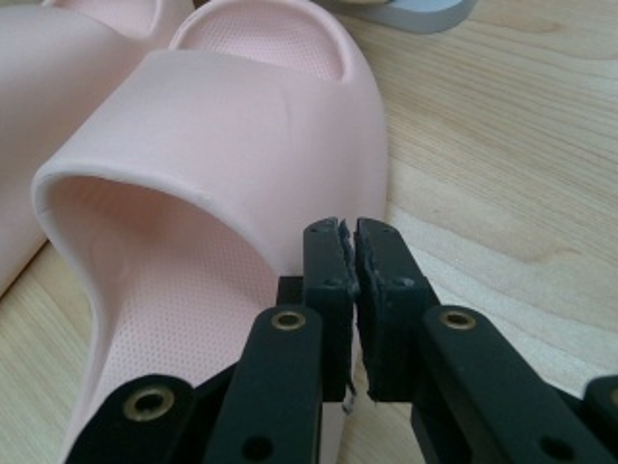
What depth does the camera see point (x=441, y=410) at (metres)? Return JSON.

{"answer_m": 0.068}

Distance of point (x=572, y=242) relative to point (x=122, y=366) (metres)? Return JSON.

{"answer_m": 0.177}

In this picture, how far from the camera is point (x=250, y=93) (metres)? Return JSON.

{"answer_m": 0.123}

